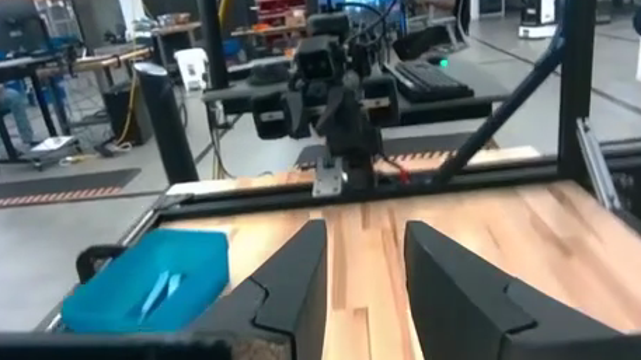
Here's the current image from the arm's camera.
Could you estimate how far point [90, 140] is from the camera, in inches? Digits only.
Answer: 175
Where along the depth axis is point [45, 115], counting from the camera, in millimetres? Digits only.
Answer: 4390
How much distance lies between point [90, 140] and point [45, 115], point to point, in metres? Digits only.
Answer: 0.49
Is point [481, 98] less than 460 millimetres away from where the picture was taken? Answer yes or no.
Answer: no
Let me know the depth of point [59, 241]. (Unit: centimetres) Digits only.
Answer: 274
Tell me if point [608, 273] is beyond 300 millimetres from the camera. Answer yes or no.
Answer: yes
